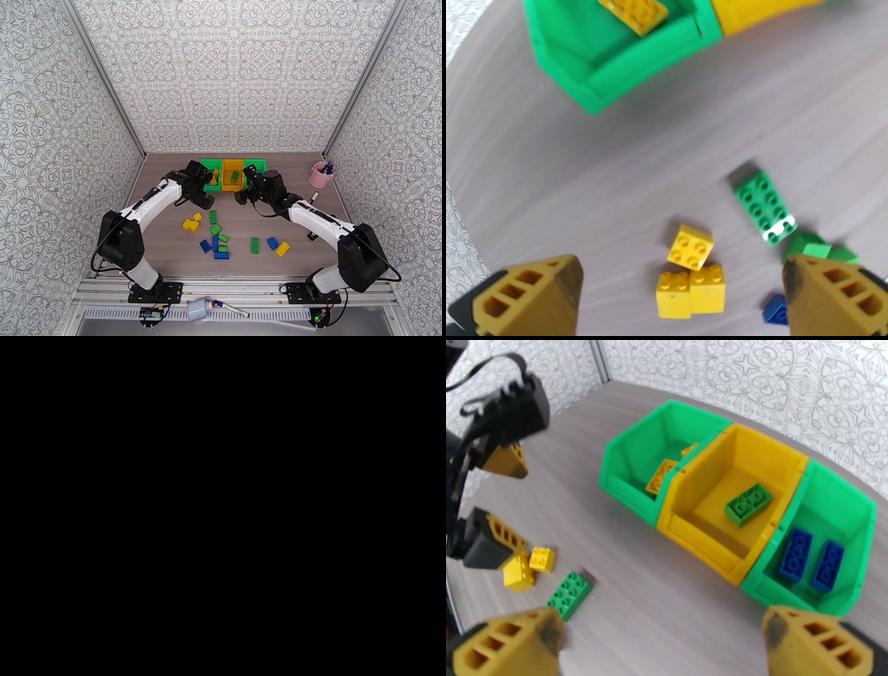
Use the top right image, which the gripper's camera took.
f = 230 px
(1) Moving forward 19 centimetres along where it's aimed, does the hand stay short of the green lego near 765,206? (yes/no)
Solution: no
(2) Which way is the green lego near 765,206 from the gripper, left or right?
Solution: From what I can see, right.
